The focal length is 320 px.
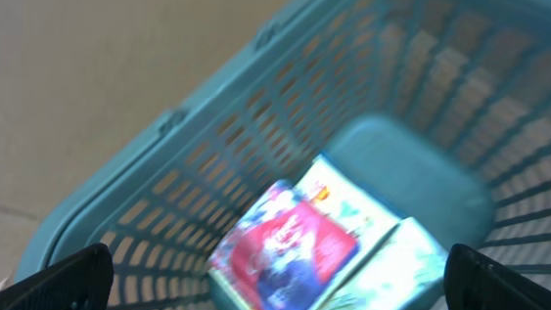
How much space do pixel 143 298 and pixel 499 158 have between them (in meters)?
0.411

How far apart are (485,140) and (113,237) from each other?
15.76 inches

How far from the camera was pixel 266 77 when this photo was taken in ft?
0.929

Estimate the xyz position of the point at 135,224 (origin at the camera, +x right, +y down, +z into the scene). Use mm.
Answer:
(-123, 61, 280)

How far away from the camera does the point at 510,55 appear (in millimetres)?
275

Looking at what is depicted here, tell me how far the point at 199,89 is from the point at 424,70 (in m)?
0.258

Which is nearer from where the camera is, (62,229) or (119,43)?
(62,229)

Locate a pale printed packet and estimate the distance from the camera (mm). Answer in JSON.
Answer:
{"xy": [380, 257], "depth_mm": 392}

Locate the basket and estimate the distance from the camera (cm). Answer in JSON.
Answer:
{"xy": [185, 119], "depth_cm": 25.2}

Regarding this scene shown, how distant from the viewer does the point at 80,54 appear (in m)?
0.305

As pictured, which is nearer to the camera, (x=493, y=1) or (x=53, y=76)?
(x=493, y=1)

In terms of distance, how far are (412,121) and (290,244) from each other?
245 mm

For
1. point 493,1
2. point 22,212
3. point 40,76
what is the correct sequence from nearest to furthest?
1. point 493,1
2. point 40,76
3. point 22,212

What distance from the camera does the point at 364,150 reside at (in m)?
0.469

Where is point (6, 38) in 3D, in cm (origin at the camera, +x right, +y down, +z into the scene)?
(-22.8, -9.9, 26.3)

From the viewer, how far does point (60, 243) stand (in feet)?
0.744

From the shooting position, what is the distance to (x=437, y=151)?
0.440m

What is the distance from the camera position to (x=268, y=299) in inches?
13.17

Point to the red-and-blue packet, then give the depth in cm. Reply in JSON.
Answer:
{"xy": [287, 251], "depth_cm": 34.5}

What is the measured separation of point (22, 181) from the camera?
1.120ft
